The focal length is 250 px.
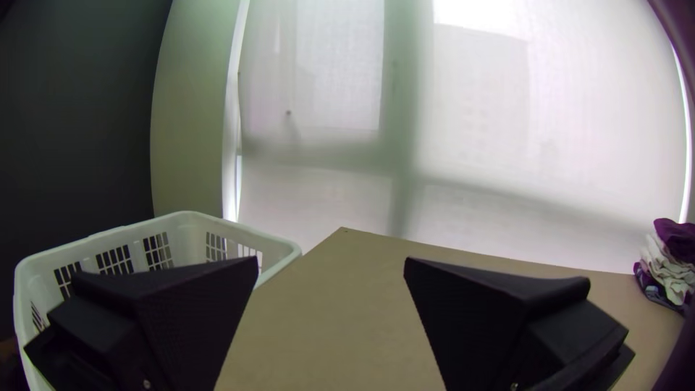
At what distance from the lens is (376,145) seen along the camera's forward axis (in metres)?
0.604

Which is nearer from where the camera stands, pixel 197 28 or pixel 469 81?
pixel 469 81

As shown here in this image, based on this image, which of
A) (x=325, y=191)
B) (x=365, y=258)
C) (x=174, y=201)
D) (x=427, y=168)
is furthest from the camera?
(x=174, y=201)

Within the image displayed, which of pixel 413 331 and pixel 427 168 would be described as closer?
pixel 413 331

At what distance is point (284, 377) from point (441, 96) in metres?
0.617

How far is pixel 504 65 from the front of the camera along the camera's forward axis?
434 millimetres

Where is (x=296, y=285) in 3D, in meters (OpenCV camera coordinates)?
(-0.049, 0.126, 0.351)

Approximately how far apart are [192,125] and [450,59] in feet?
2.843

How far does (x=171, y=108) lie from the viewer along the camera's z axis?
83.6 centimetres

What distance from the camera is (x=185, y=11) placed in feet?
2.399

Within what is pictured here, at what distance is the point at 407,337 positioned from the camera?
0.827 ft

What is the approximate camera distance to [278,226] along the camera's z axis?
0.749 m

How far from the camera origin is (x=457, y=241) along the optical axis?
1.896 ft

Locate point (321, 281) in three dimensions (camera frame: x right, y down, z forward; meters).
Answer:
(-0.012, 0.125, 0.371)

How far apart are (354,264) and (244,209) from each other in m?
0.490

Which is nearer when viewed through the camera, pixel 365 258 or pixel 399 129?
pixel 365 258

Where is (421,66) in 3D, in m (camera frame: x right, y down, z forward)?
(0.225, -0.328, 0.519)

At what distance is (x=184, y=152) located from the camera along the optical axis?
84.4 cm

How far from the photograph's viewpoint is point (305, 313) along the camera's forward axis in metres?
0.290

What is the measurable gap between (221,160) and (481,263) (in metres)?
0.801

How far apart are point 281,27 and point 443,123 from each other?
1.776 feet

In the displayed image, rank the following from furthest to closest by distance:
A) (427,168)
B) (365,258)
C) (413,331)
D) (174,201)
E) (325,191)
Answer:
(174,201) > (325,191) > (427,168) > (365,258) > (413,331)

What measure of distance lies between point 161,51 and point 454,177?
4.269ft
